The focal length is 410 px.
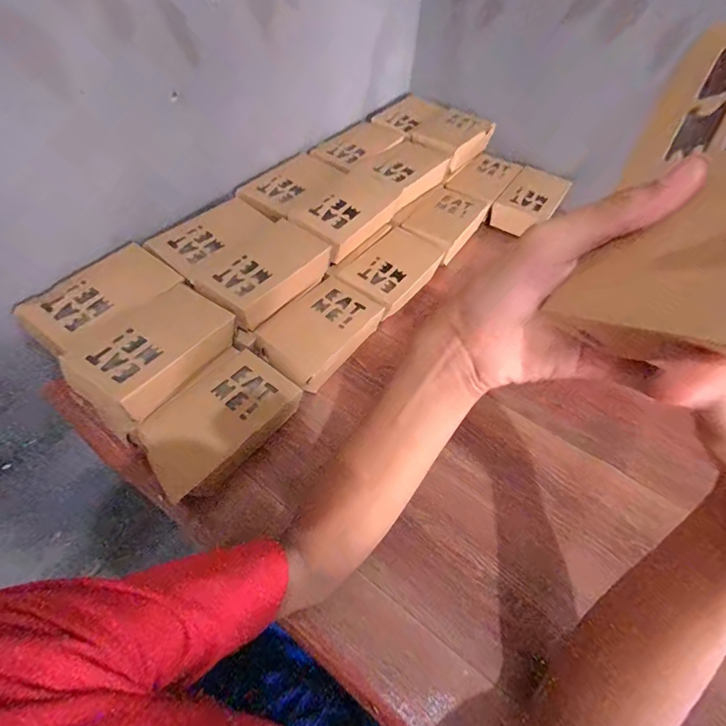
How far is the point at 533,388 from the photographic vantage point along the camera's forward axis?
523 mm

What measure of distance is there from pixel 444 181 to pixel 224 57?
1.231 feet

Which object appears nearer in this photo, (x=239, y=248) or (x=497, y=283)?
(x=497, y=283)

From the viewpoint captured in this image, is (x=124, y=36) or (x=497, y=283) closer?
(x=497, y=283)

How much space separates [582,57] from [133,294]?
29.79 inches

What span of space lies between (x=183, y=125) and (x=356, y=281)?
1.027 ft

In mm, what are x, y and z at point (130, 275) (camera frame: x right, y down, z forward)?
(-263, -99, 465)

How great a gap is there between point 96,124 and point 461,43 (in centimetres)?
60.4

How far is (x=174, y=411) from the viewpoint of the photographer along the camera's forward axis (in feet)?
1.394

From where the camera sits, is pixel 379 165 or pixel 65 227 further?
pixel 379 165

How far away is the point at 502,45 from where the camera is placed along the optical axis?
68.8 centimetres

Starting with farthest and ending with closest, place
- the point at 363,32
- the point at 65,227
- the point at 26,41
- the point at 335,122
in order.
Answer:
the point at 335,122
the point at 363,32
the point at 65,227
the point at 26,41

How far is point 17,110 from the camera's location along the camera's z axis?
0.395m

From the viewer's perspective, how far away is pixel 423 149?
2.260ft

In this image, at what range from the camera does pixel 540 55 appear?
67.5 centimetres

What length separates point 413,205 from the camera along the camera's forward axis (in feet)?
2.214

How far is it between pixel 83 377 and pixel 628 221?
0.430 meters

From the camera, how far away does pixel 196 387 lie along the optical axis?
444 mm

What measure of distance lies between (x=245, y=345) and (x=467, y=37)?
660 mm

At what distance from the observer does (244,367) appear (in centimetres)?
46.5

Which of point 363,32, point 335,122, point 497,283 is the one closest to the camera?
point 497,283

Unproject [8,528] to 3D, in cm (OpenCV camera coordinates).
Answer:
(-46.4, 21.7, 53.7)

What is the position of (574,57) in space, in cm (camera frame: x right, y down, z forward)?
(33.9, -49.0, 65.8)
